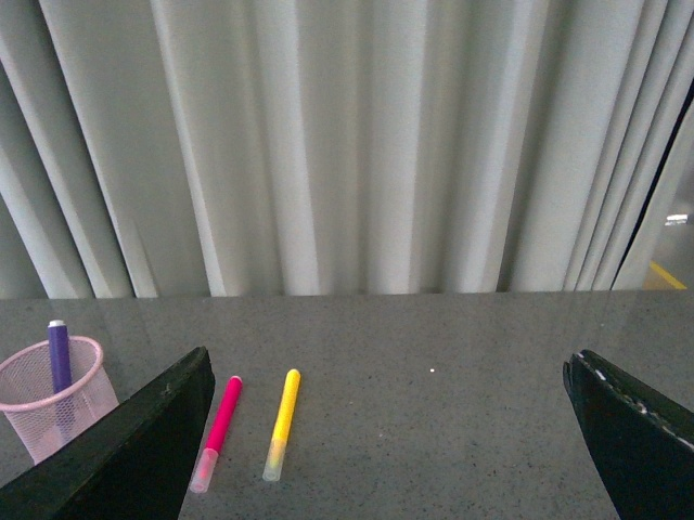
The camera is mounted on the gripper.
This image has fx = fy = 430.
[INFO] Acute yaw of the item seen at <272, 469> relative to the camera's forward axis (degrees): 4
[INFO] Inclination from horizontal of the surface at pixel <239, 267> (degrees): 87
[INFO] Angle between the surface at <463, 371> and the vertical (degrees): 90
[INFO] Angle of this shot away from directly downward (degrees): 63
